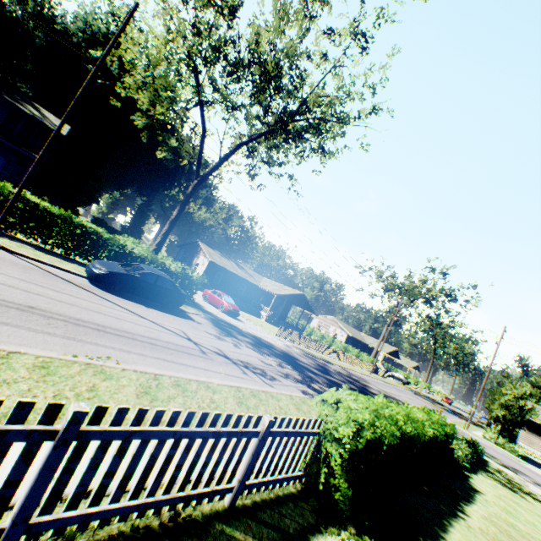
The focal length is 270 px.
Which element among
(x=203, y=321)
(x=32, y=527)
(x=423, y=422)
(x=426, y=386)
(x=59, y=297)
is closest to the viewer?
(x=32, y=527)

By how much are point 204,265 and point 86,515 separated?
37.1 m

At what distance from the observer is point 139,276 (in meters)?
13.0

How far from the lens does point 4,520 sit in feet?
7.65

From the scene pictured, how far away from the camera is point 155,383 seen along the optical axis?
19.5 feet

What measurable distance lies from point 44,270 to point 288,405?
417 inches

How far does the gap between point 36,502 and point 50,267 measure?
12.2 m

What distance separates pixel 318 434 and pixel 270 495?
1.22 m

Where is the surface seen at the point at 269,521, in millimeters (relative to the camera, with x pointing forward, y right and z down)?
(3861, -18, 3590)

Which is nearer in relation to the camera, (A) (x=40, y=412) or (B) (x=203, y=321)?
(A) (x=40, y=412)

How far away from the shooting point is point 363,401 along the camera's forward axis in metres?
5.93

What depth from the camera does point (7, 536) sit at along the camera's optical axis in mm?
2105

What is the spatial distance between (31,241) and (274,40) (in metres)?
18.6

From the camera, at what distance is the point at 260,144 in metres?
23.0

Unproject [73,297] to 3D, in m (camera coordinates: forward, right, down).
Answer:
(9.13, -6.66, 0.93)

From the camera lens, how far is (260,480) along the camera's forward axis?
416 centimetres

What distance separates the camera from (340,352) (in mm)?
36156

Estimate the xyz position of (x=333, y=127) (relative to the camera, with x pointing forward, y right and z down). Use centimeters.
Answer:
(2233, 520, -1183)

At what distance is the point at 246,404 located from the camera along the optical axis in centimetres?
721

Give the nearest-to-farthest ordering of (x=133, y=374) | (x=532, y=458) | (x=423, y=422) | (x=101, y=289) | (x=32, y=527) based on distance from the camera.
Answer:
(x=32, y=527), (x=133, y=374), (x=423, y=422), (x=101, y=289), (x=532, y=458)

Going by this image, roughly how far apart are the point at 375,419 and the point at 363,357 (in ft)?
145

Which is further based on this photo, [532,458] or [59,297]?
[532,458]
